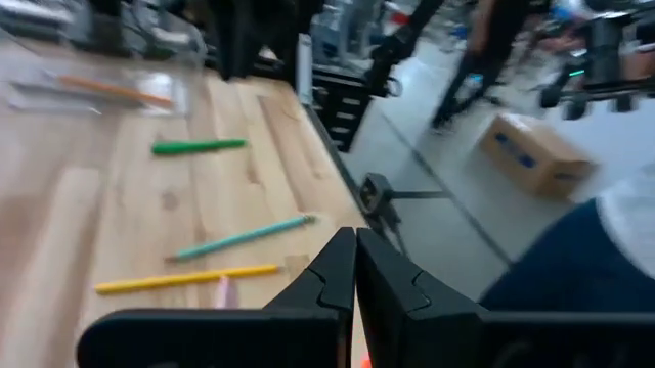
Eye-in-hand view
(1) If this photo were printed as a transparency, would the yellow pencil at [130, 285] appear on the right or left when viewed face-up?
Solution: left
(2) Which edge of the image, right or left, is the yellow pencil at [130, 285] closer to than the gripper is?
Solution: left
